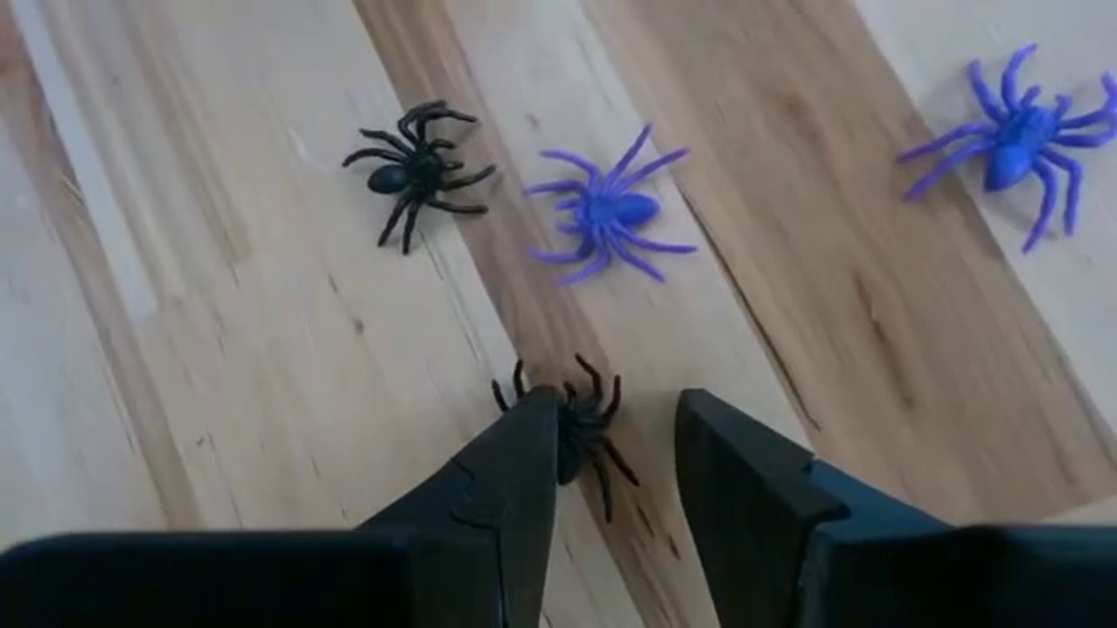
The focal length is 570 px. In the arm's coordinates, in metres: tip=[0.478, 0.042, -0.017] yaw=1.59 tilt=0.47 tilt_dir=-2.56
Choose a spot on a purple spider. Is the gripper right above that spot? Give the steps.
Purple spider: pixel (606, 210)
Spot straight below the gripper: (623, 411)
Offset right in the picture ≈ 0.000 m
Offset up in the picture ≈ 0.036 m
Picture right, in the arm's axes = (cos(yaw), sin(yaw)) = (cos(1.59), sin(1.59)) = (-0.019, 1.000)
Picture up, in the arm's axes = (-sin(yaw), cos(yaw)) = (-1.000, -0.019)
Move = offset right × picture right + offset up × picture up = 0.000 × (-0.019, 1.000) + 0.036 × (-1.000, -0.019) = (-0.036, -0.001) m
Goal = tip + move = (0.478, 0.042) + (-0.036, -0.001) = (0.442, 0.041) m
Distance to move = √((-0.036)² + (-0.001)²) = 0.036 m
Lined up (within 0.02 m)? 0.036 ≥ 0.02, so no
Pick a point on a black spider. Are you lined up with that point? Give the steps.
Black spider: pixel (576, 428)
Spot straight below the gripper: (623, 411)
Offset right in the picture ≈ -0.006 m
Offset up in the picture ≈ -0.001 m
Picture right, in the arm's axes = (cos(yaw), sin(yaw)) = (cos(1.59), sin(1.59)) = (-0.019, 1.000)
Picture up, in the arm's axes = (-sin(yaw), cos(yaw)) = (-1.000, -0.019)
Move = offset right × picture right + offset up × picture up = -0.006 × (-0.019, 1.000) + (-0.001) × (-1.000, -0.019) = (0.001, -0.006) m
Goal = tip + move = (0.478, 0.042) + (0.001, -0.006) = (0.479, 0.036) m
Distance to move = √(0.001² + (-0.006)²) = 0.006 m
Lined up (within 0.02 m)? 0.006 < 0.02, so yes
